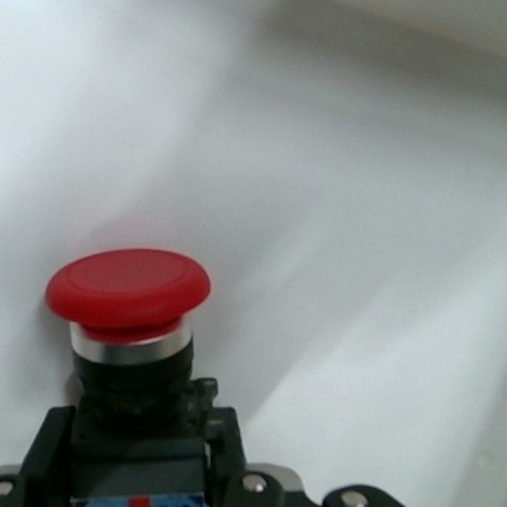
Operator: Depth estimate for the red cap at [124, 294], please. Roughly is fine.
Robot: 5in or so.
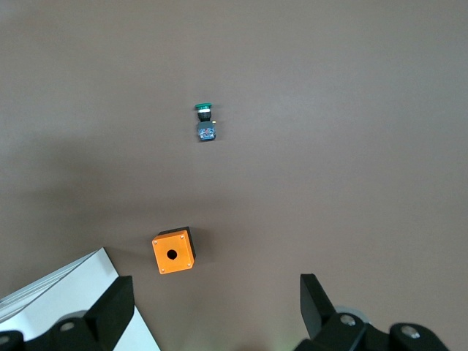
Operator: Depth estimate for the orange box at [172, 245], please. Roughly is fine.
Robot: 24in or so.
